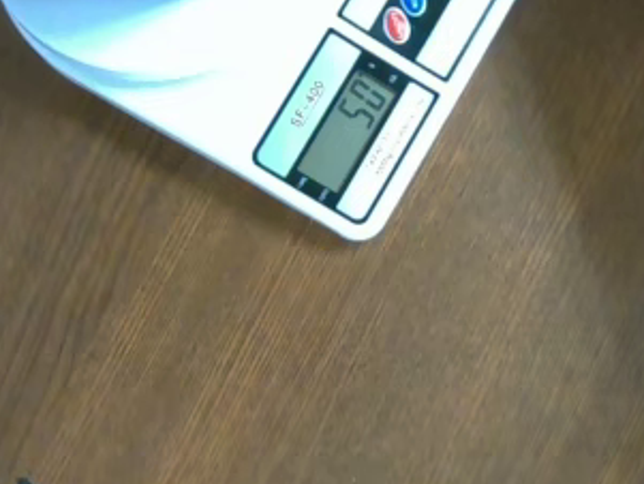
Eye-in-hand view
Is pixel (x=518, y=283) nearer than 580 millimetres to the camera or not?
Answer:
Yep
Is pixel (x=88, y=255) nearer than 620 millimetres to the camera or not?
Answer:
Yep
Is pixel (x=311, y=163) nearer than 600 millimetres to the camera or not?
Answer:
Yep
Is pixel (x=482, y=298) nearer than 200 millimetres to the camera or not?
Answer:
Nope
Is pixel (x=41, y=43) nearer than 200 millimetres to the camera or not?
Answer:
Nope
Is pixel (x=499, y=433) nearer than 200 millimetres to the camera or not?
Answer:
Nope
